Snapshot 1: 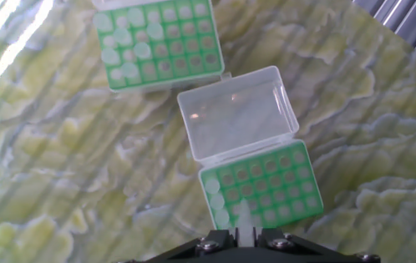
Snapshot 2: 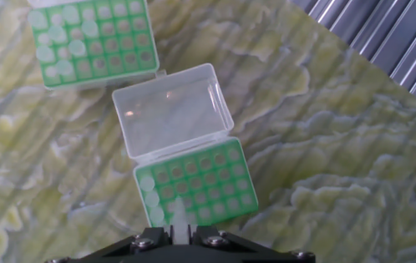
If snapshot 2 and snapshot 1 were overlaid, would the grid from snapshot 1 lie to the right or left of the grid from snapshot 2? right
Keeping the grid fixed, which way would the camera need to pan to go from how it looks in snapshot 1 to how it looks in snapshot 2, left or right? right
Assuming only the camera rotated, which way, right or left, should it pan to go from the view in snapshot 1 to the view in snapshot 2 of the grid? right
